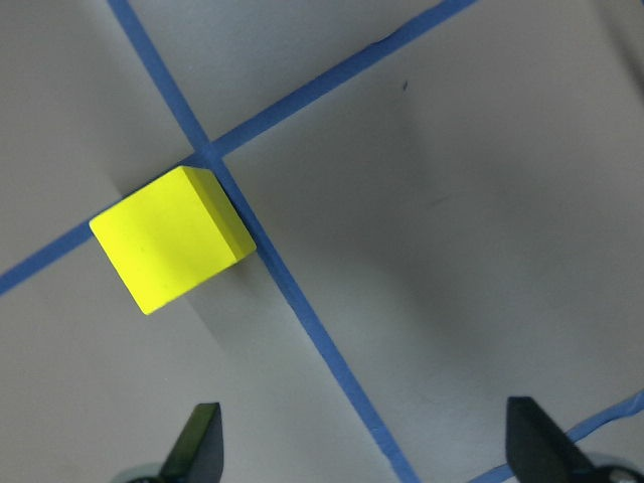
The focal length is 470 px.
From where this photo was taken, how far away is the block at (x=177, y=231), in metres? 0.206 metres
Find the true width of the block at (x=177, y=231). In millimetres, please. 64 millimetres
